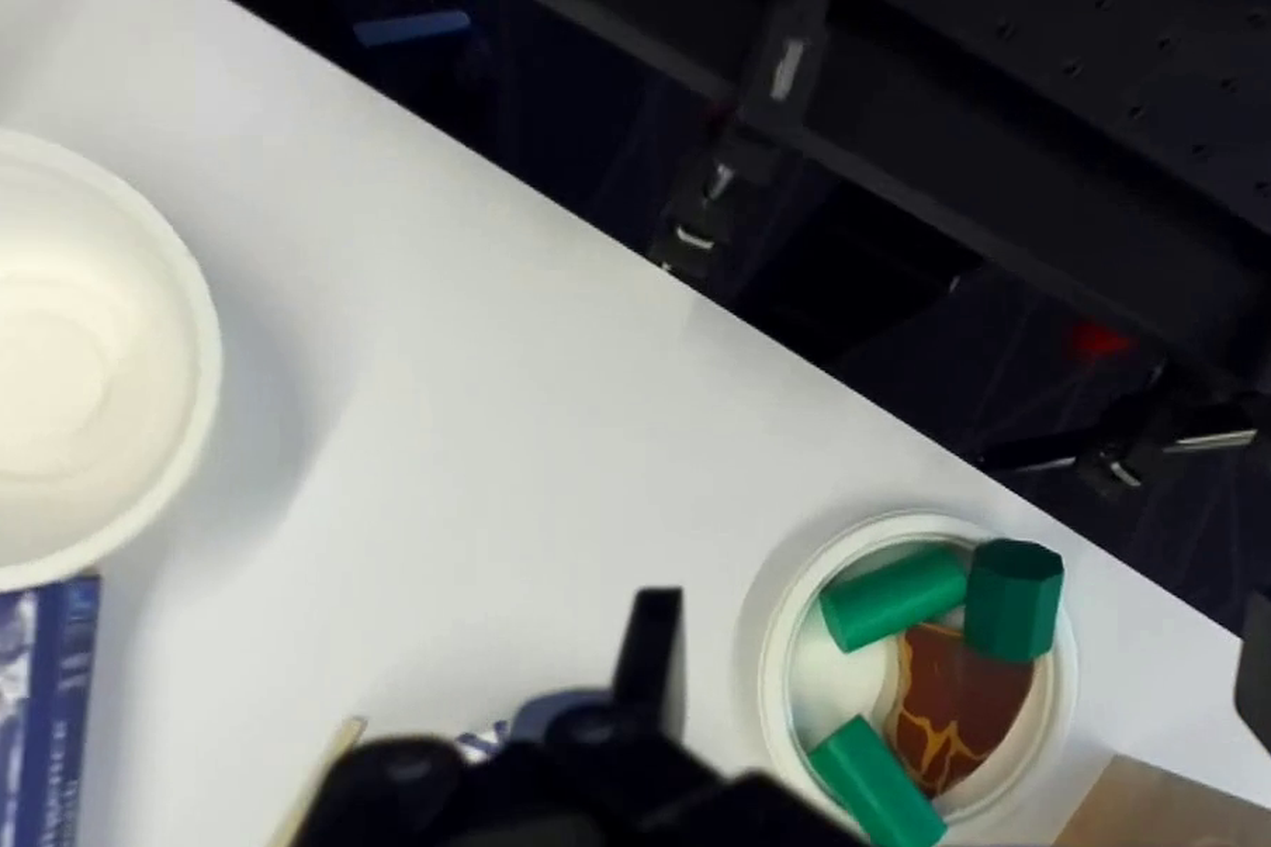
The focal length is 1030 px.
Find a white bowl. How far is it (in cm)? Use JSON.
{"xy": [35, 311], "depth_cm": 38.3}
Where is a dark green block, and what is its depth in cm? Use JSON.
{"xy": [1017, 567], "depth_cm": 44.3}
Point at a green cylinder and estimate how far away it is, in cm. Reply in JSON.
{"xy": [904, 593], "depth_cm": 44.5}
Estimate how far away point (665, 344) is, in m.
0.449
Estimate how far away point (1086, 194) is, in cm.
34.0
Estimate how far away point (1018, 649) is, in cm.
44.8
